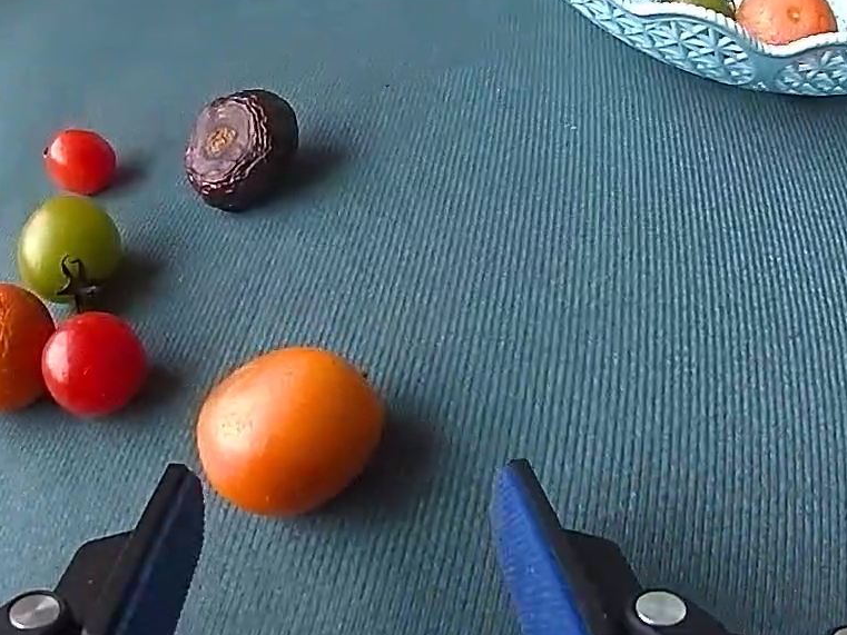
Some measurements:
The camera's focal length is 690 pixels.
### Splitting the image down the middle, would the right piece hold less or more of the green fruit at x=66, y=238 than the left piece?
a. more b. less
b

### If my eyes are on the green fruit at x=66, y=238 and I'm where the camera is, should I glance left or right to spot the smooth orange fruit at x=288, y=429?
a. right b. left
a

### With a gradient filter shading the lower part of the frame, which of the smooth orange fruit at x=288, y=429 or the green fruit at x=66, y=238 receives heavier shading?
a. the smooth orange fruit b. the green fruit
a

